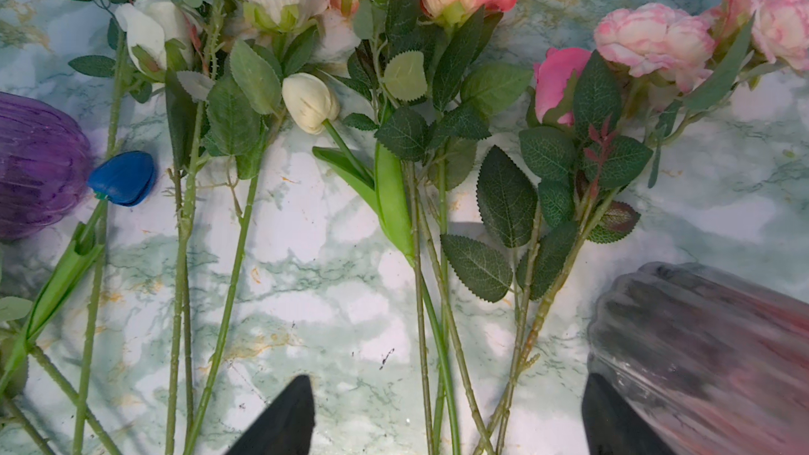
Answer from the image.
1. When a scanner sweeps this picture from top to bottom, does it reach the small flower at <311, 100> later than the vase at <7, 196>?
no
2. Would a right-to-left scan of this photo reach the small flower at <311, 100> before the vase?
yes
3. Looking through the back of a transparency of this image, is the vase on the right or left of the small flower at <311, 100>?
right
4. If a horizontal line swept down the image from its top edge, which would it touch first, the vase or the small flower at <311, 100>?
the small flower
